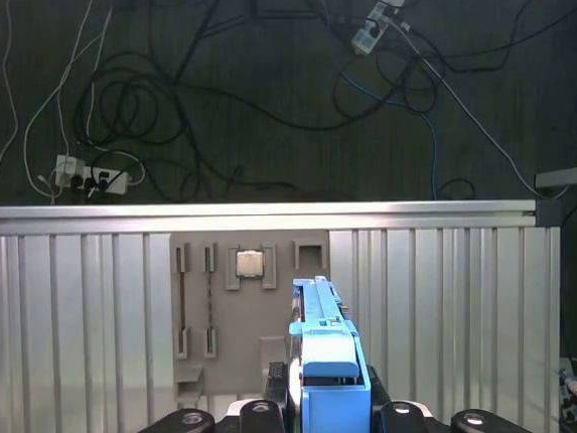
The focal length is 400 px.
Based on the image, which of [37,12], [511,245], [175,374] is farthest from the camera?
[37,12]

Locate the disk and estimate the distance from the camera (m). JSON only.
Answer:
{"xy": [325, 355], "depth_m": 0.121}

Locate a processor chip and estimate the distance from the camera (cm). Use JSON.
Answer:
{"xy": [251, 263], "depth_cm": 51.4}

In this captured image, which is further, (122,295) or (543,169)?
(543,169)

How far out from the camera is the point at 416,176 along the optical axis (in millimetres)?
1404

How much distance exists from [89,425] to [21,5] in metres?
1.430

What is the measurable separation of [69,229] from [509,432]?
54.7 centimetres

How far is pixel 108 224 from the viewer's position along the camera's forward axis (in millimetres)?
526

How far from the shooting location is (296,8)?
1.380 m

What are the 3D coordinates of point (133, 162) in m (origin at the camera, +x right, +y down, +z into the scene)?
(-0.521, -0.181, 1.359)

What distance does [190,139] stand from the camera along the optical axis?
4.486 feet

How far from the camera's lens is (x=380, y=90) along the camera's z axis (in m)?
1.399

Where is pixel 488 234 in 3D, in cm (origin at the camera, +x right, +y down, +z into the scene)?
(28.1, 2.5, 54.8)

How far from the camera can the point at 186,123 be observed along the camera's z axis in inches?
53.81

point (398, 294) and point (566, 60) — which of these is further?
point (566, 60)

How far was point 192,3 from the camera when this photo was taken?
1367 mm

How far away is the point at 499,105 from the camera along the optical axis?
1416 millimetres

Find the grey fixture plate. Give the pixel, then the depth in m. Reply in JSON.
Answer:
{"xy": [281, 315], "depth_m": 0.526}

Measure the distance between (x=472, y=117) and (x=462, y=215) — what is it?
3.360 ft

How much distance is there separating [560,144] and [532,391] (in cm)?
120.3
